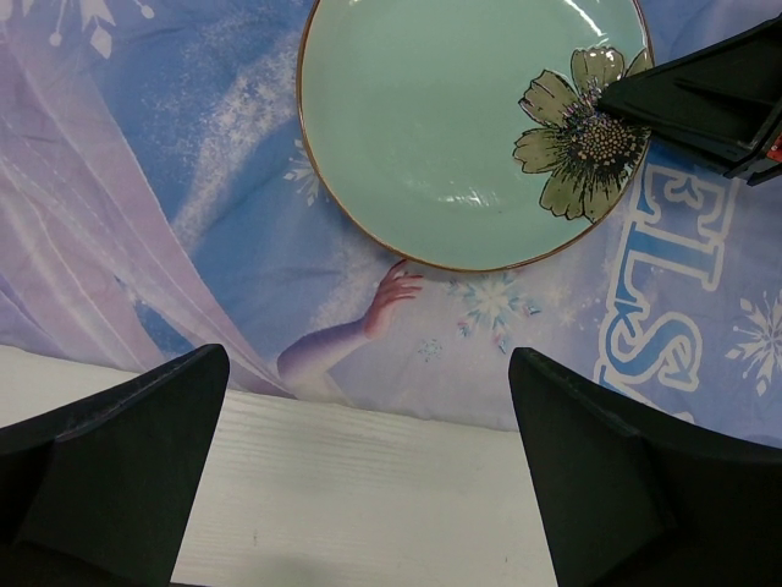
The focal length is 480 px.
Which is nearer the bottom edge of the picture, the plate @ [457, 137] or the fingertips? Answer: The fingertips.
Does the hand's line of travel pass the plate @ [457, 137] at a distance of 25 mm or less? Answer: No.
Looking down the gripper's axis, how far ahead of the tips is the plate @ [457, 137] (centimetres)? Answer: About 17.9 cm.
